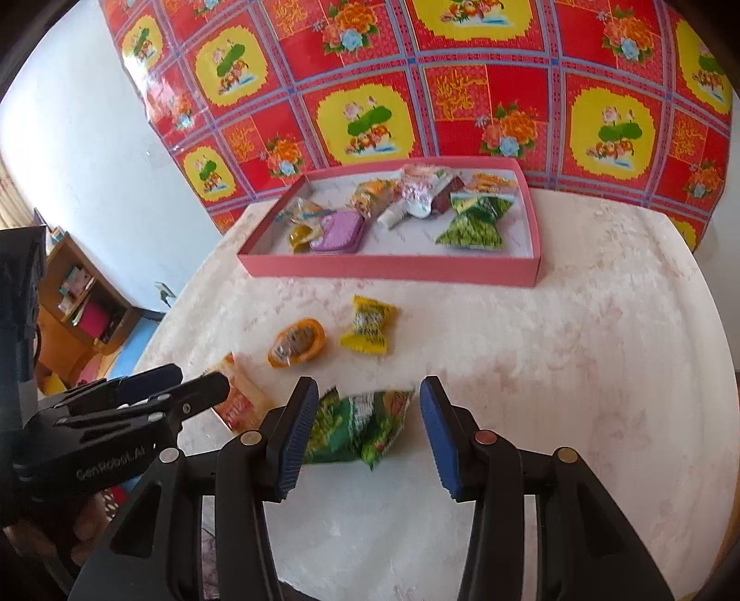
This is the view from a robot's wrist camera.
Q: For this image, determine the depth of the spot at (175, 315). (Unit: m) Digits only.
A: 0.290
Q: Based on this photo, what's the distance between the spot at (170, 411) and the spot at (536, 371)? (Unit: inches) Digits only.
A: 8.2
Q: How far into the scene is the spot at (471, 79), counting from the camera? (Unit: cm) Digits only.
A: 20.3
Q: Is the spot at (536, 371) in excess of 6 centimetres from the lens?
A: Yep
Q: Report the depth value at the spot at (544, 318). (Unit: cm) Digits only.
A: 17.7
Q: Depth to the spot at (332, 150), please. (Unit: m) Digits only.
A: 0.322
